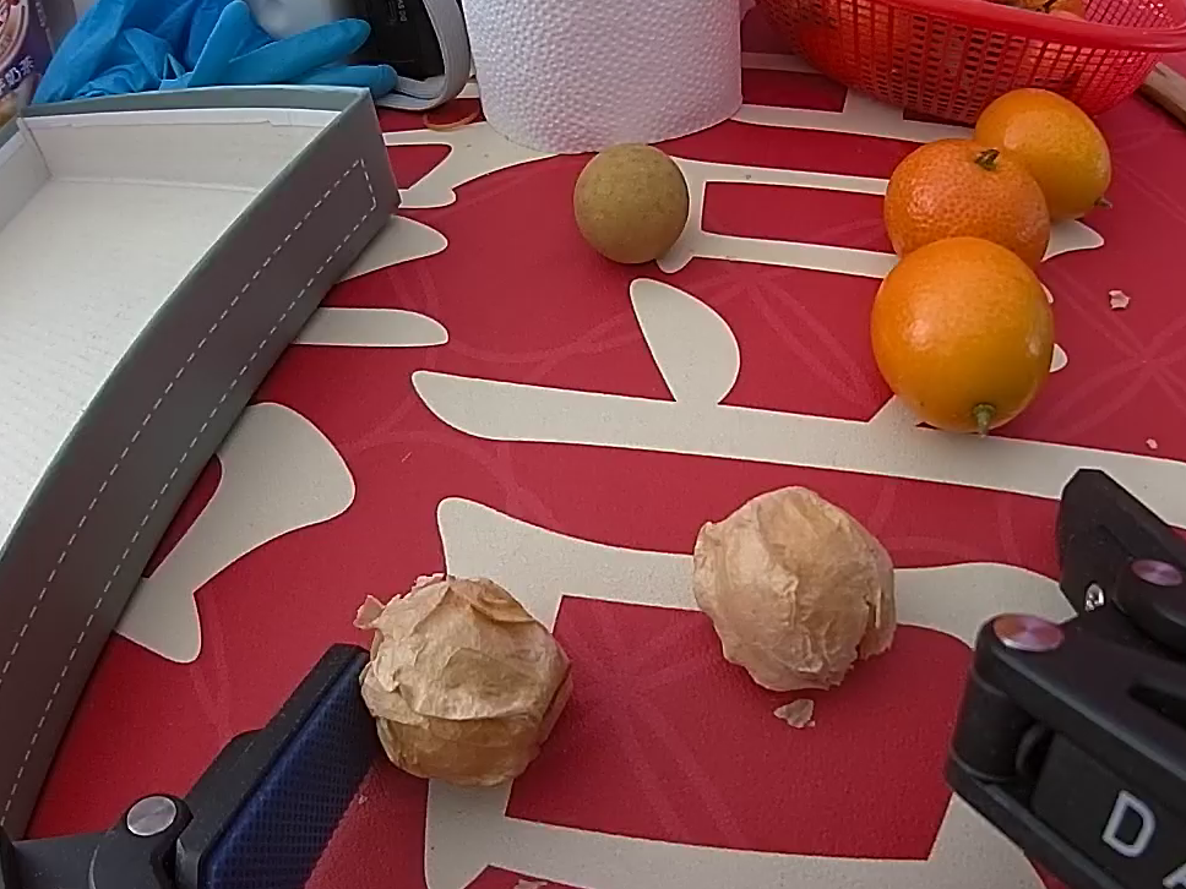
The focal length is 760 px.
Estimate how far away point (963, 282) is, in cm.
12.3
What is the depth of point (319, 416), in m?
0.144
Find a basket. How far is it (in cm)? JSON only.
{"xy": [936, 53], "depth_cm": 17.6}
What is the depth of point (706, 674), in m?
0.115
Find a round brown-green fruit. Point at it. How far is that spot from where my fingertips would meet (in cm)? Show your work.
Where the fingertips would meet: at (704, 634), depth ≈ 13.1 cm
Round brown-green fruit: at (630, 197), depth ≈ 15.2 cm
Forward = object depth - fingertip depth = 15.2 - 13.1 = 2.1 cm
Right of the fingertips ≈ -1.6 cm
Down from the fingertips ≈ -8.5 cm
Straight-line distance = sqrt(forward^2 + right^2 + down^2) = sqrt(2.1^2 + (-1.6)^2 + (-8.5)^2) = 8.9 cm
